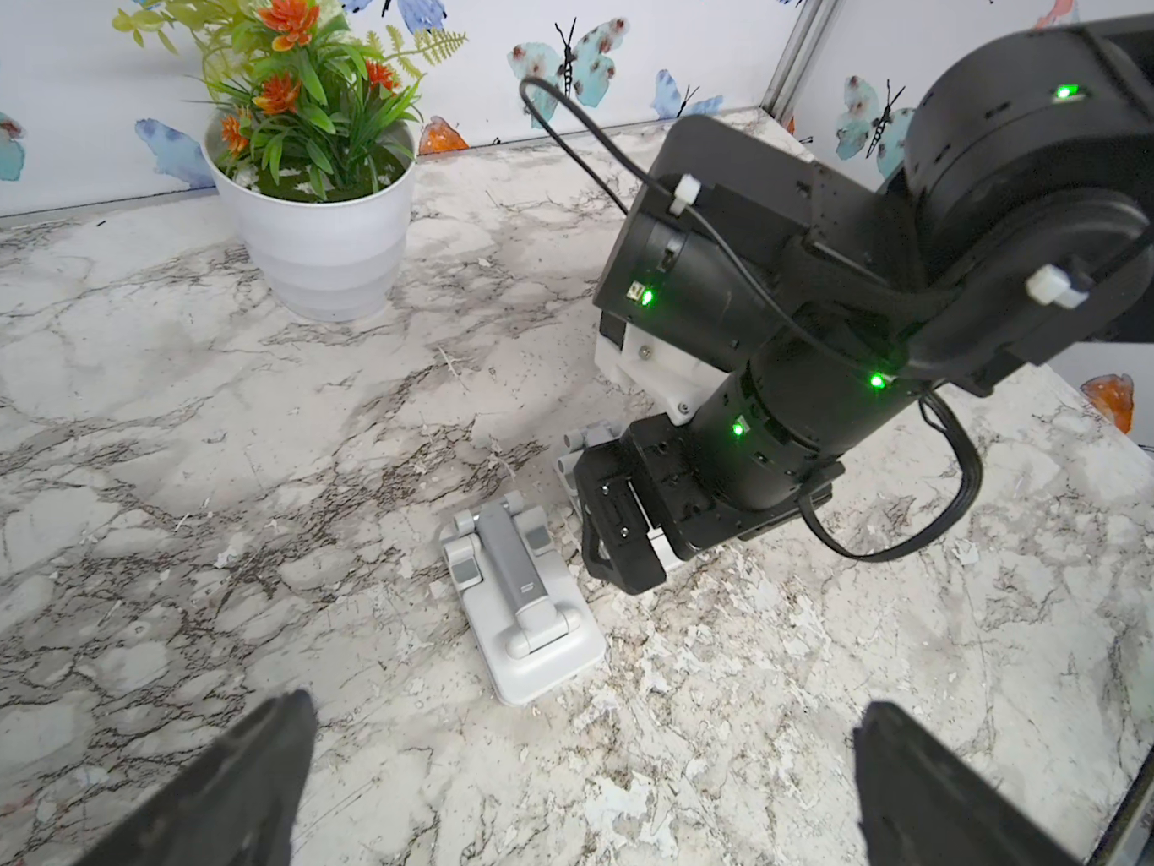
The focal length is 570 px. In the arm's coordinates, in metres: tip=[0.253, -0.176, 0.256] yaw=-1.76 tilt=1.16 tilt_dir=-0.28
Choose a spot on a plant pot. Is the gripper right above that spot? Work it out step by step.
Plant pot: at (327, 251)
Going straight down, the gripper lands at: (471, 832)
Offset right in the image ≈ -0.130 m
Offset up in the image ≈ 0.281 m
Image right, in the arm's axes = (cos(yaw), sin(yaw)) = (cos(-1.76), sin(-1.76)) = (-0.188, -0.982)
Image up, in the arm's axes = (-sin(yaw), cos(yaw)) = (0.982, -0.188)
Move = offset right × image right + offset up × image up = -0.130 × (-0.188, -0.982) + 0.281 × (0.982, -0.188) = (0.300, 0.075) m
Goal = tip + move = (0.253, -0.176) + (0.300, 0.075) = (0.553, -0.101) m
Length of the move = √(0.300² + 0.075²) = 0.309 m
Lined up (within 0.02 m)? 0.309 ≥ 0.02, so no
